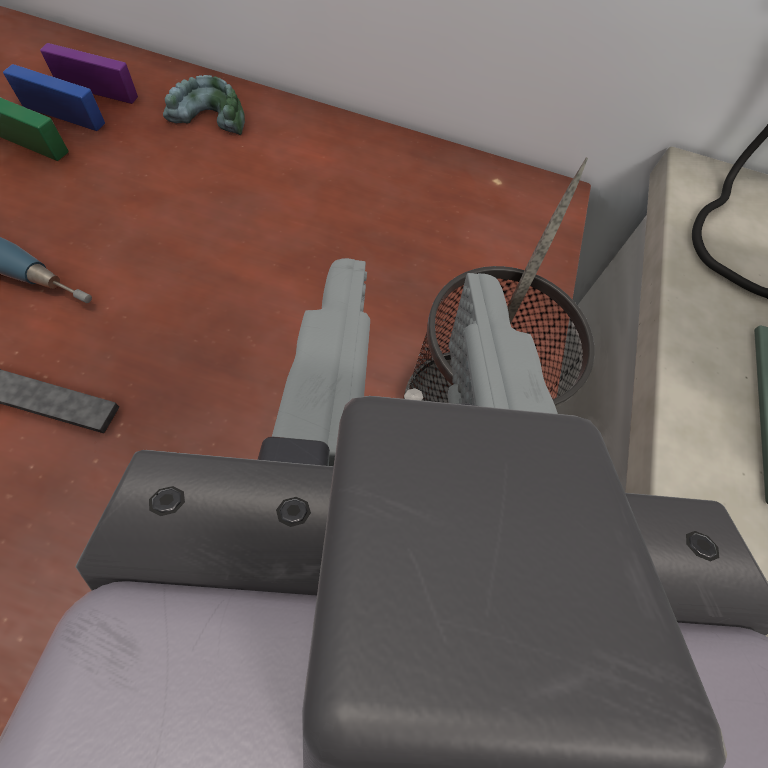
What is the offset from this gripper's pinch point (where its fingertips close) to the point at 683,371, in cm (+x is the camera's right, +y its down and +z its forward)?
(17.3, 1.8, 13.5)

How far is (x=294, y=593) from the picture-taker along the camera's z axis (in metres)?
0.063

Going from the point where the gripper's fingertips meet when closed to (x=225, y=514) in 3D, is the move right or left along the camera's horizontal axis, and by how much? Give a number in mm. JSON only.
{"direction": "left", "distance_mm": 31}

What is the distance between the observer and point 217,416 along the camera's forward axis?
30.1cm

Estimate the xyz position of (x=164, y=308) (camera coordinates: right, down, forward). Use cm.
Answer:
(-15.2, -5.2, 33.3)

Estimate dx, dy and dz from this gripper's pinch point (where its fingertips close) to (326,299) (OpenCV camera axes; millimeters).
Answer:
(-24, 3, -27)

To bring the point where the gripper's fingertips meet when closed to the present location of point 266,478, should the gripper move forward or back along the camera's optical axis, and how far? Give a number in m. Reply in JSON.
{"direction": "back", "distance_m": 0.084}

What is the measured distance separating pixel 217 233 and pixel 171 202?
49mm

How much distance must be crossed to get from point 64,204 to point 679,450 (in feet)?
1.484

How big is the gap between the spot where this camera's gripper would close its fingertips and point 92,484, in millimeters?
228

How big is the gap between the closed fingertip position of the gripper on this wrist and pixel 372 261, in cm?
22.6

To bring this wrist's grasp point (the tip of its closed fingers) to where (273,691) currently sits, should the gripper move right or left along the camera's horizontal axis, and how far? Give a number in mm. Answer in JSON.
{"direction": "left", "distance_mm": 20}

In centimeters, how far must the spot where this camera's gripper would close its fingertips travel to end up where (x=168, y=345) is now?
22.4

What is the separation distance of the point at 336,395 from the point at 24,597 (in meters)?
0.251

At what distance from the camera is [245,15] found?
0.411 metres

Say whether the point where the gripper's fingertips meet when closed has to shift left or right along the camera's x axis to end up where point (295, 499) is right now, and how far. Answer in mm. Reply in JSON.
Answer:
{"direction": "left", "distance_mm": 21}

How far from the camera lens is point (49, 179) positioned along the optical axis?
0.375 meters

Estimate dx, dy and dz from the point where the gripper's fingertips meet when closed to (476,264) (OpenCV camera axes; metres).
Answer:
(0.064, -0.068, 0.224)

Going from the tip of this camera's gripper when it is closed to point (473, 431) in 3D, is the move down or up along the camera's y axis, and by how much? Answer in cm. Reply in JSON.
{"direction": "down", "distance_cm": 3.1}

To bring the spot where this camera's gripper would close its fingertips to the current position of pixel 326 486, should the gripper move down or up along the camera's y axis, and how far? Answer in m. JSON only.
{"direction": "down", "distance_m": 0.041}
